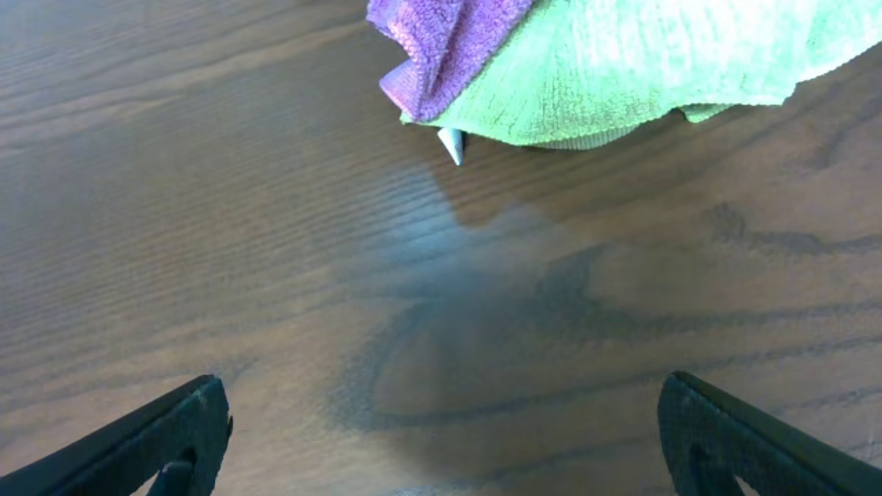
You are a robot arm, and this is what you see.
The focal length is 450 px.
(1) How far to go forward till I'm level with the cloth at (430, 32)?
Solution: around 4.7 inches
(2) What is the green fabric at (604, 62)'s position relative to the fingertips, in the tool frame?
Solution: 2.4 inches to the right / 2.5 inches up / 4.1 inches forward
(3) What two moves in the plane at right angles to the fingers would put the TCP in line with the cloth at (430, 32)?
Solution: 0.1 inches to the left / 2.9 inches up
